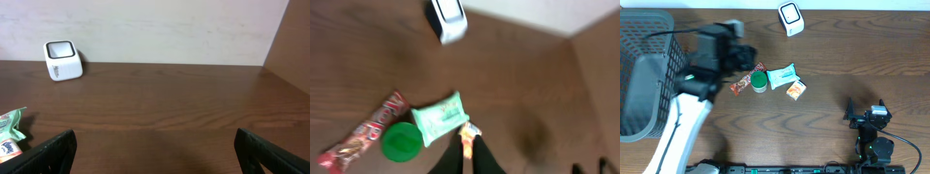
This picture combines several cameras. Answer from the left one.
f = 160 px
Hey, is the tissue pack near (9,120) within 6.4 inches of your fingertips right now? no
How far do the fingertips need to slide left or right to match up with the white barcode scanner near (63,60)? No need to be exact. 26 centimetres left
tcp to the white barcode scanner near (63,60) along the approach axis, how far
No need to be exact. 36 centimetres
